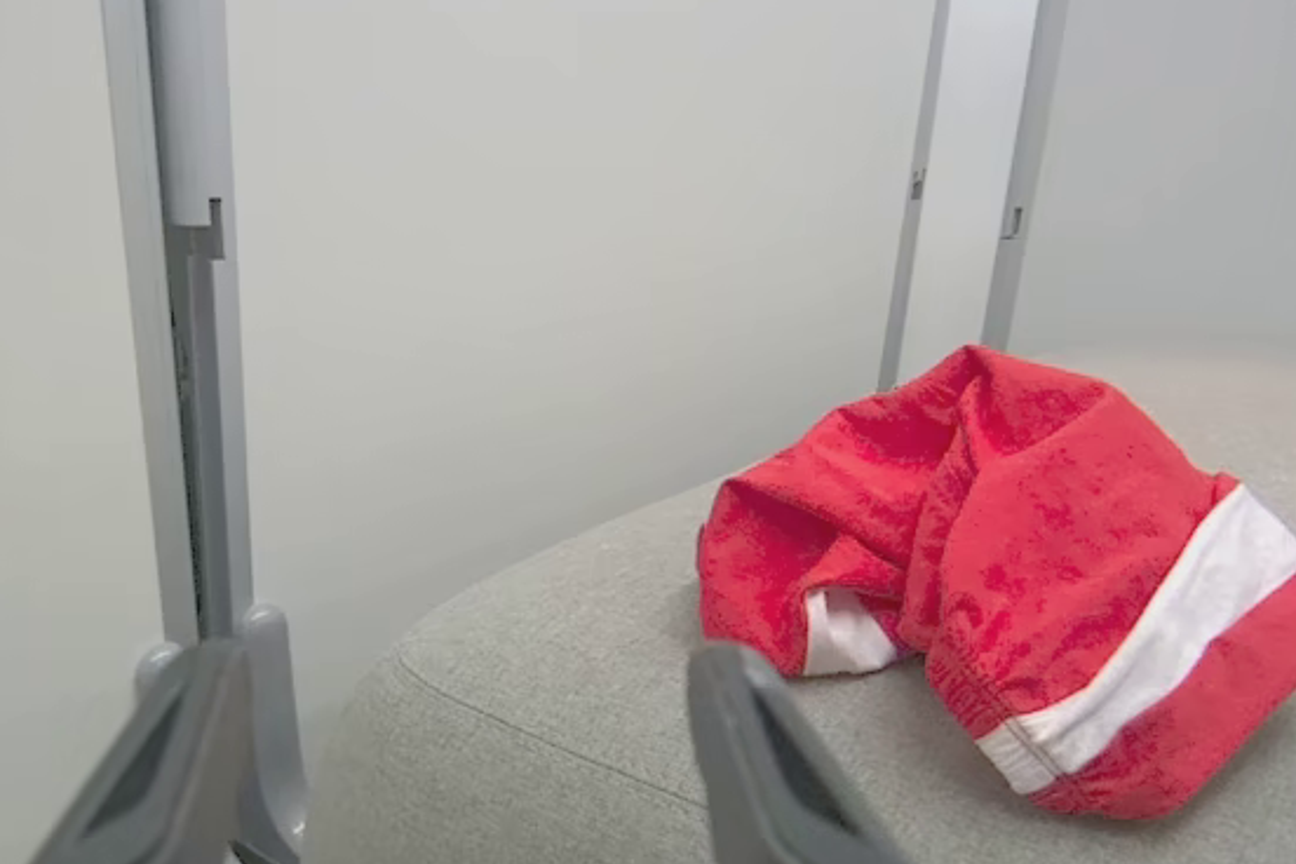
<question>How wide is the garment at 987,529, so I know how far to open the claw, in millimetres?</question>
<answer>~182 millimetres</answer>
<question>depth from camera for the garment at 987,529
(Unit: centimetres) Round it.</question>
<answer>~37 centimetres</answer>
